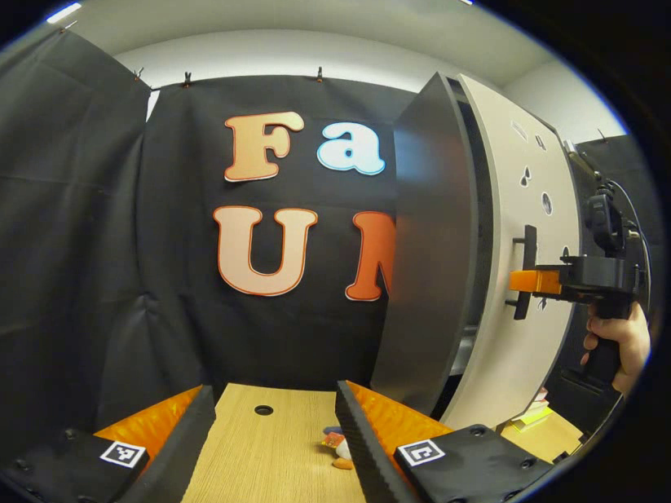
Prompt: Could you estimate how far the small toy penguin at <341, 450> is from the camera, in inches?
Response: The small toy penguin at <341, 450> sits about 16.7 inches away.

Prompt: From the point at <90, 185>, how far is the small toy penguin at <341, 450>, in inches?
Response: ~39.8 inches

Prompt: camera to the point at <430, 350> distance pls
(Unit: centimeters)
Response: I'd say 43.8 centimeters.

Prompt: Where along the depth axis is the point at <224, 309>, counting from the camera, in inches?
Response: It's roughly 30.8 inches from the lens.

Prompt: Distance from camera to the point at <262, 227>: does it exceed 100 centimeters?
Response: no

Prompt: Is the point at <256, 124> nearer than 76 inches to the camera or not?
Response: yes

